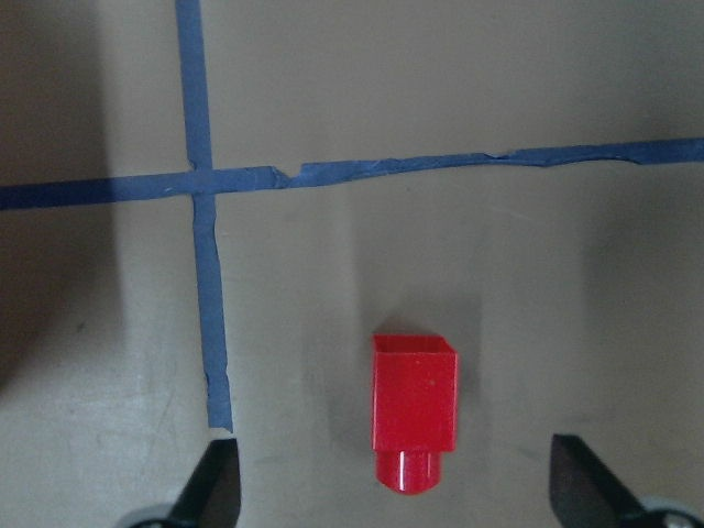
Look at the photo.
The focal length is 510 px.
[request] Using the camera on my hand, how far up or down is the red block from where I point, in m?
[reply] 0.012m up
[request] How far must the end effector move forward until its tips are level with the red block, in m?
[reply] 0.026m
